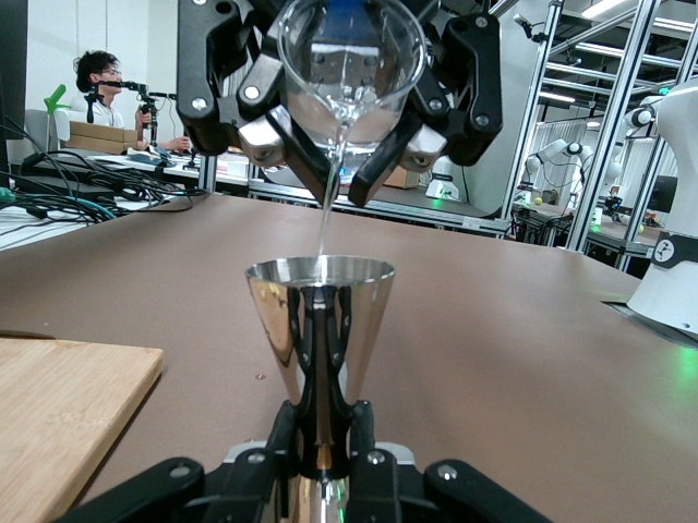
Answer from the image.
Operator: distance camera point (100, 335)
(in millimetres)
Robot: 375
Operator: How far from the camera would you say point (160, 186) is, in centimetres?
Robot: 114.5
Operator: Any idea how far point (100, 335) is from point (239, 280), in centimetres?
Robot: 21.8
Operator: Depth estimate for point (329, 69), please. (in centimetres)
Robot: 19.3
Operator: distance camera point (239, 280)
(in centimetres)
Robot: 57.7
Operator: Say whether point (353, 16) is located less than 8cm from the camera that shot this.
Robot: No
